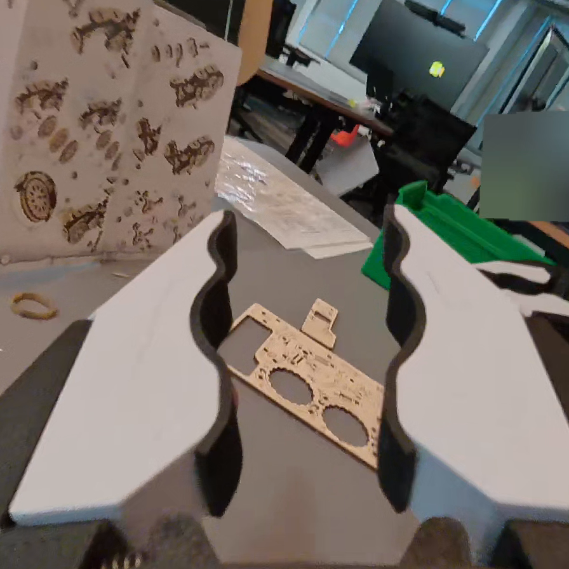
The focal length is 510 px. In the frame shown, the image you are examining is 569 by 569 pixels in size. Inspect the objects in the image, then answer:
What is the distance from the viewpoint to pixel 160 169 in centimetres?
35.5

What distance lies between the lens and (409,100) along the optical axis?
3.639 m

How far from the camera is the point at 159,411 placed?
7.7cm

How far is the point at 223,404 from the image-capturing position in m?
0.078

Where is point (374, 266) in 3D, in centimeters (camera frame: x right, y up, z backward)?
(10.4, 2.2, -56.3)

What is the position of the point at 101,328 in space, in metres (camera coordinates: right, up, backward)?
(-0.032, -0.007, -0.093)

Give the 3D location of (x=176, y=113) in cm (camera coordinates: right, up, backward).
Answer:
(-7.1, 11.8, -35.1)

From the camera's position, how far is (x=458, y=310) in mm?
93

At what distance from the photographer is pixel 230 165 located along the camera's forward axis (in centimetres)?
66.5

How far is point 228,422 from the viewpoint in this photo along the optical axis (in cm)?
7.5

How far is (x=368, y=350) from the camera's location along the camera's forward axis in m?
0.422

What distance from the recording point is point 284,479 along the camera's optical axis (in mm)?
260
